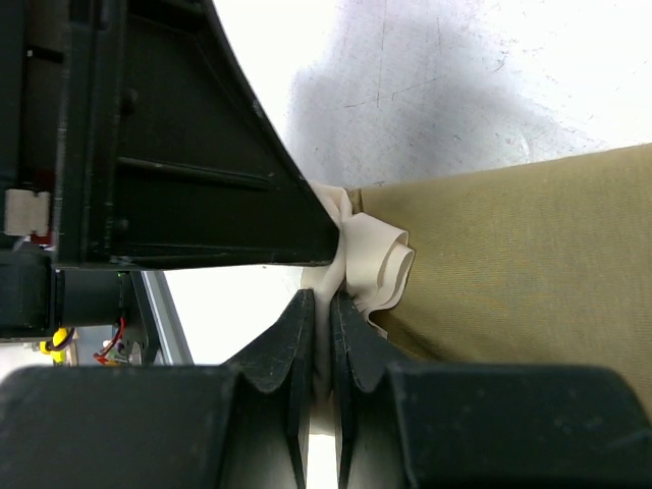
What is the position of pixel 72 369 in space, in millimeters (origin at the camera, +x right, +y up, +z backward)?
(-21, -11, -34)

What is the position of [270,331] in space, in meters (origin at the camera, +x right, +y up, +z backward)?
(-0.014, -0.022, -0.102)

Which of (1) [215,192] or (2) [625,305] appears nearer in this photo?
(2) [625,305]

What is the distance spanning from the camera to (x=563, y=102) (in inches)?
3.97

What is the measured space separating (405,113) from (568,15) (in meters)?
0.054

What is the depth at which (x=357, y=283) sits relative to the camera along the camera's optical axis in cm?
13.6

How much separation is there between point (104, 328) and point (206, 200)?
0.485 m

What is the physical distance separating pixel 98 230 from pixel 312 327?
0.061m

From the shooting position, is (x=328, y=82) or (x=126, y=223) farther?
(x=328, y=82)

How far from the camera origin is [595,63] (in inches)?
3.77

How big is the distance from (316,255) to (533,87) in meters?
0.079

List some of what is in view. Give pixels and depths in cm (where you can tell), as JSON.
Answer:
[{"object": "pale band", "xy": [378, 261]}, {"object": "tan cloth", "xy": [530, 265], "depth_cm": 10.5}]

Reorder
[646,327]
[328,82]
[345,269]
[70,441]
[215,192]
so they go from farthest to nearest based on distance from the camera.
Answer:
[328,82]
[345,269]
[215,192]
[646,327]
[70,441]

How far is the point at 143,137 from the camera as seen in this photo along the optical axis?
0.094m

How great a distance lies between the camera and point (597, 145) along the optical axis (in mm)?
95

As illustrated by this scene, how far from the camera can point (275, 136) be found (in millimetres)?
120

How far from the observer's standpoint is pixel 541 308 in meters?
0.102

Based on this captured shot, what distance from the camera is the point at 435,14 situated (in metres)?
0.134
